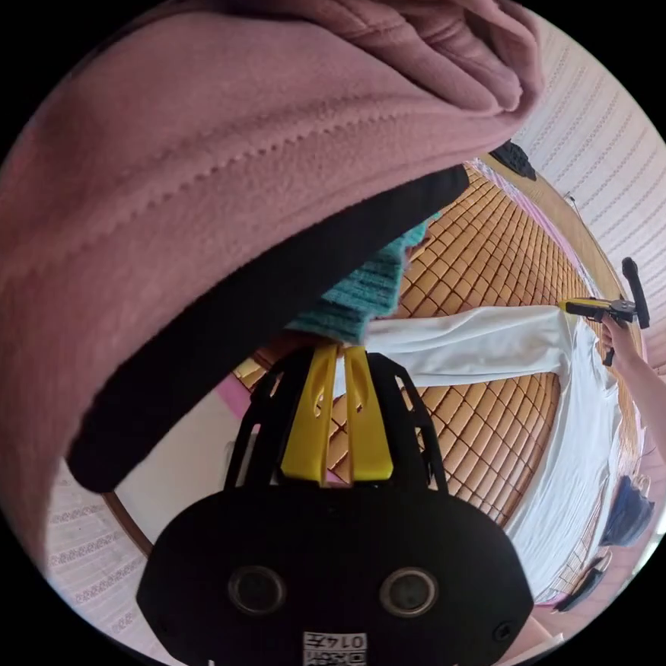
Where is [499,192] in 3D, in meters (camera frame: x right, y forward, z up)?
(0.568, 0.510, 0.495)

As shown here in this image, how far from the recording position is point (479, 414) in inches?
10.05

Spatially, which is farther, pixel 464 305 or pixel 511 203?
pixel 511 203

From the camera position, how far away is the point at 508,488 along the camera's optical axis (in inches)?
8.49

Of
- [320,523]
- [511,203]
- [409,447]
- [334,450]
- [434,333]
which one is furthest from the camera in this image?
[511,203]

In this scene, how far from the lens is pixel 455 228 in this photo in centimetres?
38.6

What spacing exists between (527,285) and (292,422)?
564 millimetres

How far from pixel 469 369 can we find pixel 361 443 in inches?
10.99

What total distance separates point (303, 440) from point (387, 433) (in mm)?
30

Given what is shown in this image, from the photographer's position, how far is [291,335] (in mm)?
170

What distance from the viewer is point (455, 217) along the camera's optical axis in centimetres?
39.9

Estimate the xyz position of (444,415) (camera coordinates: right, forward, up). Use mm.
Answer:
(149, 252, -111)

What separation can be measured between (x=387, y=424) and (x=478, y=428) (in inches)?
10.98

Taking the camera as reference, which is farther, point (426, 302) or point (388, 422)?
point (426, 302)

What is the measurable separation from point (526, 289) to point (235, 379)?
0.591 metres

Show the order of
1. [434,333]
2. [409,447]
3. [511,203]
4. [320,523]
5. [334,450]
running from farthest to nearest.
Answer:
[511,203] > [434,333] > [334,450] > [409,447] > [320,523]

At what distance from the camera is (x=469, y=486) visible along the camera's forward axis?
0.718 feet

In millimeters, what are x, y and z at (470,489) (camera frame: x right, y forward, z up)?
(196, 218, -224)

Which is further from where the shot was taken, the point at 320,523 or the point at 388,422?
the point at 388,422

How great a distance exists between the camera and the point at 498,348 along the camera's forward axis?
289 mm

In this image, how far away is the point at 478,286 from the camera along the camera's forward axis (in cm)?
33.6

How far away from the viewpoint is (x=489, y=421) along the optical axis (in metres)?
0.253

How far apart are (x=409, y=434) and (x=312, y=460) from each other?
0.114 feet
